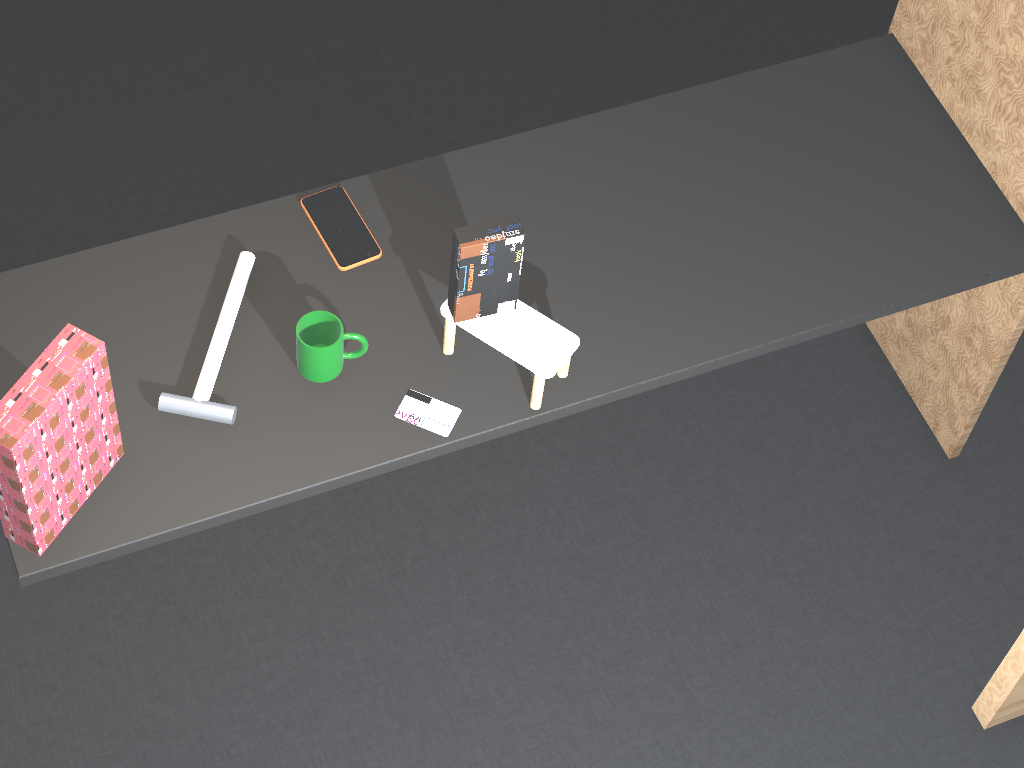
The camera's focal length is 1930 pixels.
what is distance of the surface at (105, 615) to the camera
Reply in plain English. Roughly 3.30 meters.
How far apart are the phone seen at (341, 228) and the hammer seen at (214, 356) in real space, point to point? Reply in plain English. 0.32 meters
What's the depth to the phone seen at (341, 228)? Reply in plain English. 3.02 meters.
